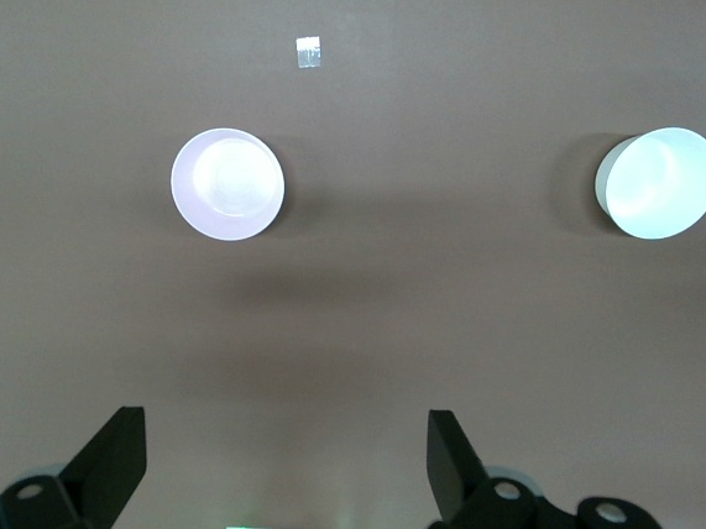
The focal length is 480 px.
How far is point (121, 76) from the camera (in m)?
0.520
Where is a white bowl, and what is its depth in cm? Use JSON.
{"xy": [652, 181], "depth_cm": 53.4}
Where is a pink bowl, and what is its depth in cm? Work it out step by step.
Position in the image: (228, 184)
Opposite edges: (171, 184), (284, 184)
Apparent size = 284 - 171 = 113 px
True size: about 12.4 cm
Distance from the camera = focal length * true size / apparent size = 480 * 12.4 / 113 = 52.7 cm
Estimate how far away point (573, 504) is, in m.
0.661
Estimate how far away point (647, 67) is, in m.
0.510
